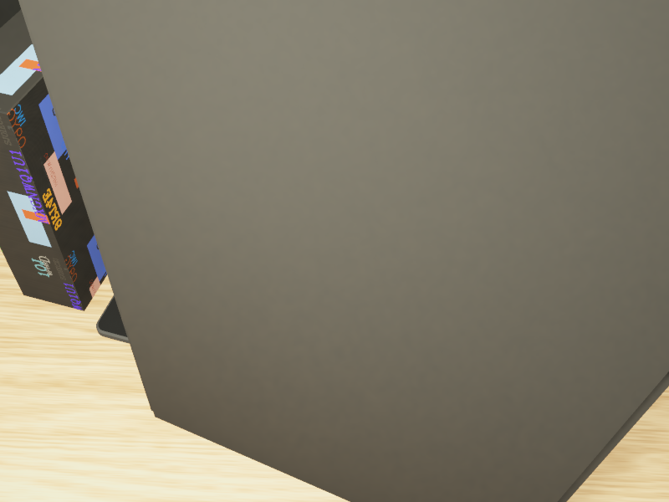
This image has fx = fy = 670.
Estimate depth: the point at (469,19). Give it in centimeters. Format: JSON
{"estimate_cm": 19.6}
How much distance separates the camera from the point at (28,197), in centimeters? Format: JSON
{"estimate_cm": 48.8}
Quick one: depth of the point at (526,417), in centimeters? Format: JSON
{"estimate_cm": 32.9}
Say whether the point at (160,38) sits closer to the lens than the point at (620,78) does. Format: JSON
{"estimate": false}
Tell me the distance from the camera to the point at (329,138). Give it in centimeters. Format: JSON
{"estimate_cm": 25.0}
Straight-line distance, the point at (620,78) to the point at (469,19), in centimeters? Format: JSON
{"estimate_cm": 4.6}
